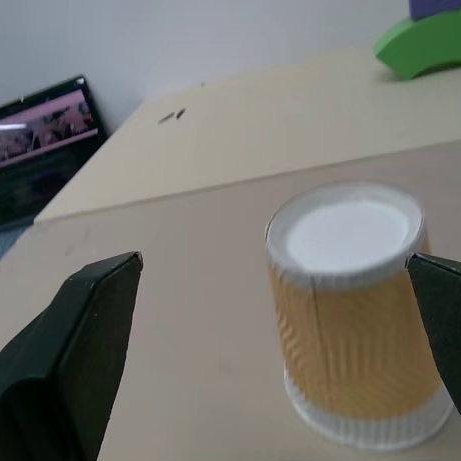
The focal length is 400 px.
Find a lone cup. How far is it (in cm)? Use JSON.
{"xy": [359, 310], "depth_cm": 11.9}
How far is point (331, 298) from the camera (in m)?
0.12
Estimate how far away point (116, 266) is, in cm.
8.7
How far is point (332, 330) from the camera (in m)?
0.13
